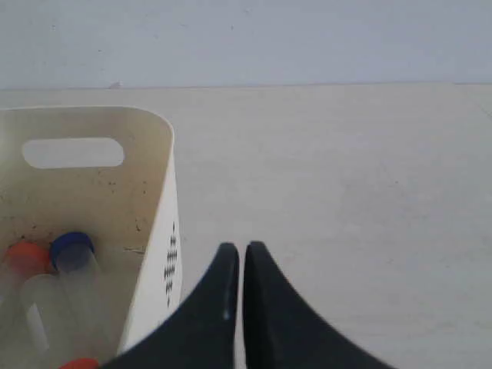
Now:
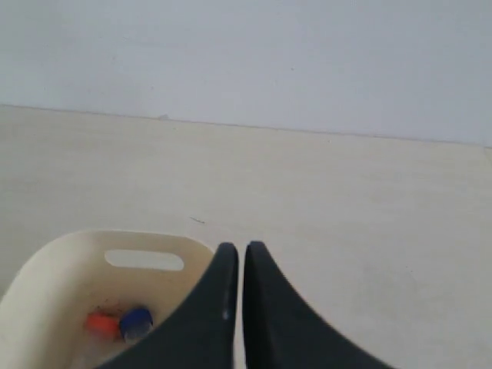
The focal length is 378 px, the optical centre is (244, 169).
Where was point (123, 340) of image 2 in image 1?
[56, 273]
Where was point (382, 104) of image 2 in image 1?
[342, 45]
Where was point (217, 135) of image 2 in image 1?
[173, 95]
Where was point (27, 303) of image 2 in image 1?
out of view
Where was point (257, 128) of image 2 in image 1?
[216, 87]
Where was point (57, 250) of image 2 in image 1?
out of view
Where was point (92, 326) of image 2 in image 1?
[14, 256]
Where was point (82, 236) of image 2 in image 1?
out of view
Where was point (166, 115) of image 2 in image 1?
[116, 81]
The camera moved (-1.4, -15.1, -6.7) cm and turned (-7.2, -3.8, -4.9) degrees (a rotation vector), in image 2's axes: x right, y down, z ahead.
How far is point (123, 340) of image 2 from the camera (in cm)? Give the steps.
In image 1: (56, 273)
Lens distortion: small
Corrected for the turn = (56, 273) rotated by (7.2, 3.8, 4.9) degrees = (84, 207)
Shift in y = 207 - 340 = -133 px
Pixels from centre = 207 - 169 = 38 px
Depth = (focal length * move down - pixels from centre * move ahead) / shift = (378 * (-15.1) - 38 * (-6.7)) / (-133) = (-5707.8 - (-254.6)) / (-133) = -5453.2 / (-133) = 41.0 cm
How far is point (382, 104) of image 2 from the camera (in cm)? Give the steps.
In image 1: (342, 45)
Lens distortion: small
Corrected for the turn = (342, 45) rotated by (7.2, 3.8, 4.9) degrees = (388, -3)
Shift in y = -3 - 104 = -107 px
Pixels from centre = -3 - 169 = -172 px
Depth = (focal length * move down - pixels from centre * move ahead) / shift = (378 * (-15.1) - (-172) * (-6.7)) / (-107) = (-5707.8 - 1152.4) / (-107) = -6860.2 / (-107) = 64.1 cm
